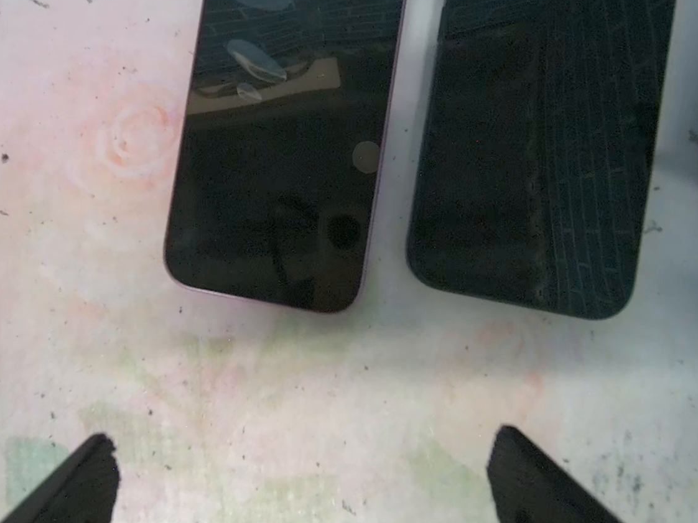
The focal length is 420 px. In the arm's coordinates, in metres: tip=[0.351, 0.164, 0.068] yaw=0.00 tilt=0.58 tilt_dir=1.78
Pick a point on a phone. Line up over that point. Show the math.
Phone: pixel (288, 89)
Spot straight below the gripper: (313, 380)
Error right in the image ≈ -0.007 m
Error up in the image ≈ 0.095 m
Image right, in the arm's axes = (cos(yaw), sin(yaw)) = (cos(0.00), sin(0.00)) = (1.000, 0.000)
Image up, in the arm's axes = (-sin(yaw), cos(yaw)) = (0.000, 1.000)
Move = error right * image right + error up * image up = -0.007 * (1.000, 0.000) + 0.095 * (0.000, 1.000) = (-0.007, 0.095) m
Target = tip + move = (0.351, 0.164) + (-0.007, 0.095) = (0.344, 0.259) m
Length of the move = sqrt((-0.007)^2 + 0.095^2) = 0.095 m
Lined up to begin with (within 0.02 m)? 0.095 >= 0.02, so no
